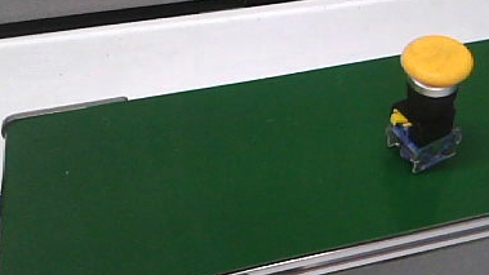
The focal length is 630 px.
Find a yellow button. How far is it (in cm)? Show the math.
Location: (438, 61)
Edges: (401, 61), (472, 61)
Size in the image = 472 − 401 = 71 px
True size ≈ 3.7 cm
Depth = focal length × true size / size in the image = 630 × 3.7 / 71 = 32.8 cm
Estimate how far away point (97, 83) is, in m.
0.53
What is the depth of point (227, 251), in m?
0.34
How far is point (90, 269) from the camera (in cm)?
33.6
